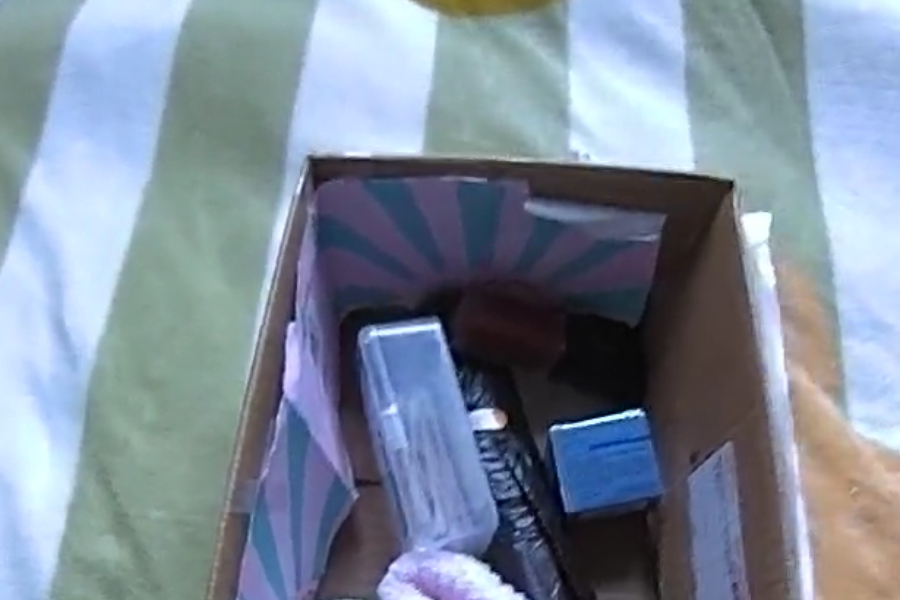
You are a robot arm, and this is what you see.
If the image were mistakenly rotated a full 360 degrees, which side of centre would the small blue box at 603,466 land on, left or right?
Right

Should the camera pan left to bring the small blue box at 603,466 to the centre of the shot?
No

